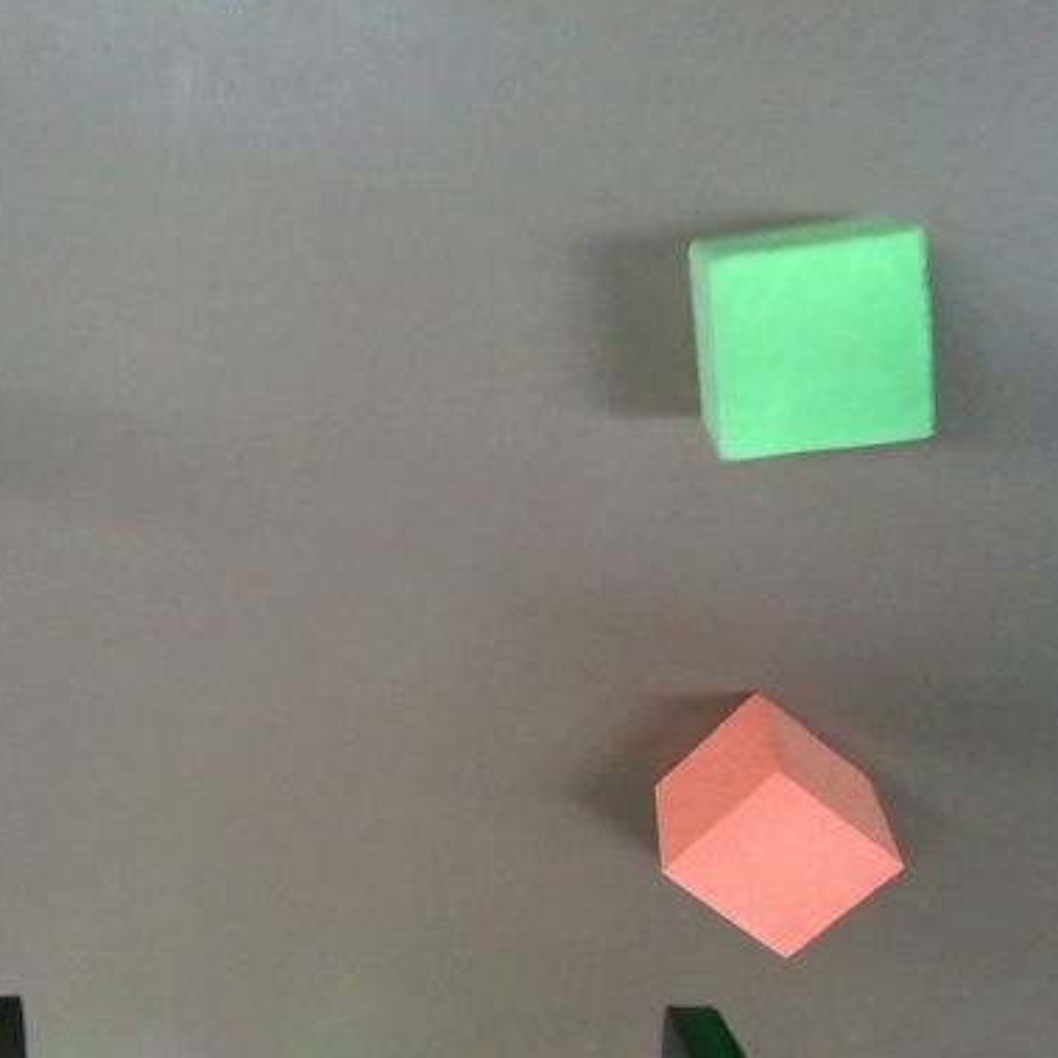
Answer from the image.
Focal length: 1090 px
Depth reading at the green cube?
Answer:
About 30.5cm
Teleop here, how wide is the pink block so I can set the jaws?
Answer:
About 8.1cm
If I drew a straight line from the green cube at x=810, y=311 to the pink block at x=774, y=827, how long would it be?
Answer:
About 17.8cm
